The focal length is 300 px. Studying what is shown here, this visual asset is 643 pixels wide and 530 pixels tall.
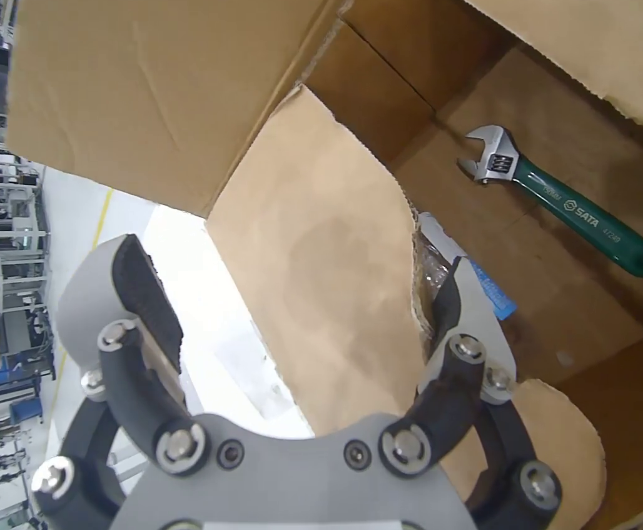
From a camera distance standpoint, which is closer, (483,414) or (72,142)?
(483,414)

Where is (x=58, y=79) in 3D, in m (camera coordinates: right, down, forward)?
(-0.130, -0.092, 0.125)

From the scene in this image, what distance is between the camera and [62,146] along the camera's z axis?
0.490 feet

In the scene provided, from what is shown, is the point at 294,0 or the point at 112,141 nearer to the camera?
the point at 294,0

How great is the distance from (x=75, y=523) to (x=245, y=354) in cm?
41.6

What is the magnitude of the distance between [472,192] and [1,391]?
6358 mm

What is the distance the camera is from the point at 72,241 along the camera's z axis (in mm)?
2980

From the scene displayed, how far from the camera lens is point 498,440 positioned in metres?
0.078

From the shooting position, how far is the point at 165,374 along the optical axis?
81 millimetres

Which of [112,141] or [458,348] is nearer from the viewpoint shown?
[458,348]

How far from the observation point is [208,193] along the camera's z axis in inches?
7.81

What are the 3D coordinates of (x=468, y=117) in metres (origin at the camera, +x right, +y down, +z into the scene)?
(0.120, -0.120, 0.242)

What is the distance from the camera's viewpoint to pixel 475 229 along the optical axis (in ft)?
0.818

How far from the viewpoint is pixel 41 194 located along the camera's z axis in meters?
3.837

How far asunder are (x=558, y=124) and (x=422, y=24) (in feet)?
0.408

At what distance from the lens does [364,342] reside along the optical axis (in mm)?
141

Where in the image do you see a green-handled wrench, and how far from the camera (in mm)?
(572,215), 207 mm

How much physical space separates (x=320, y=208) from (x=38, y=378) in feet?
19.946
